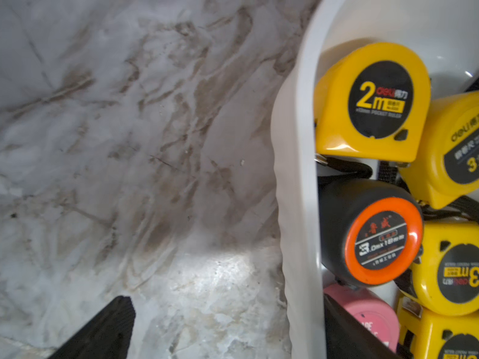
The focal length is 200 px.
Is the robot's tool lined up with the pink tape measure, allowing 4 centimeters of error?
=> no
